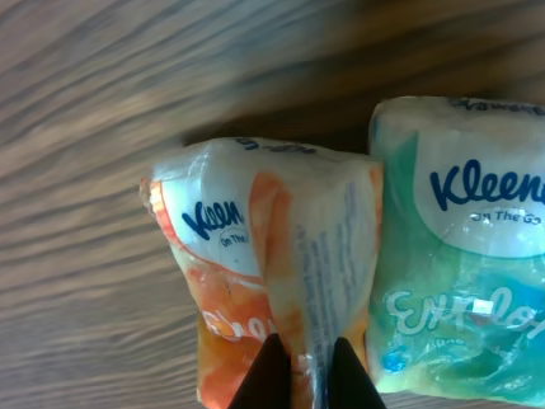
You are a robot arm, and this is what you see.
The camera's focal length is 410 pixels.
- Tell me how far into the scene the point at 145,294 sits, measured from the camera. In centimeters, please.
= 14.2
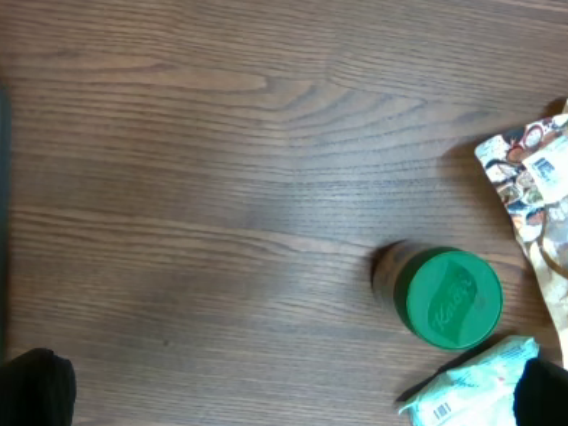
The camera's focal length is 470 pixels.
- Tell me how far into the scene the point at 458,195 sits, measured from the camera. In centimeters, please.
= 38.5
